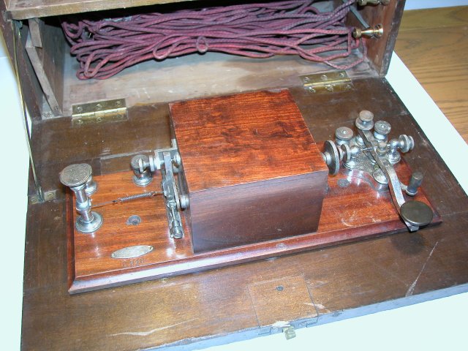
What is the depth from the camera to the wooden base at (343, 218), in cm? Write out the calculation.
Opposite edges: (71, 249), (389, 191)
Actual size parallel to the image plane ~ 32.5 cm
Apparent size = sqrt((389 - 71)**2 + (249 - 191)**2) = 323 px
Focal length ~ 510 px
Distance from the camera = focal length * actual size / apparent size = 510 * 32.5 / 323 = 51.3 cm
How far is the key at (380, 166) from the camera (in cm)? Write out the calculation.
Opposite edges: (325, 141), (433, 218)
Actual size parallel to the image plane ~ 12.6 cm
Apparent size = sqrt((433 - 325)**2 + (218 - 141)**2) = 133 px
Distance from the camera = focal length * actual size / apparent size = 510 * 12.6 / 133 = 48.3 cm
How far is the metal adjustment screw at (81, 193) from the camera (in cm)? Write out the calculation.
Opposite edges: (72, 164), (91, 233)
Actual size parallel to the image plane ~ 6.4 cm
Apparent size = sqrt((91 - 72)**2 + (233 - 164)**2) = 72 px
Distance from the camera = focal length * actual size / apparent size = 510 * 6.4 / 72 = 45.3 cm
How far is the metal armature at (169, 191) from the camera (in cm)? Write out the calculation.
Opposite edges: (154, 150), (176, 238)
Actual size parallel to the image plane ~ 8.3 cm
Apparent size = sqrt((176 - 154)**2 + (238 - 150)**2) = 91 px
Distance from the camera = focal length * actual size / apparent size = 510 * 8.3 / 91 = 46.5 cm
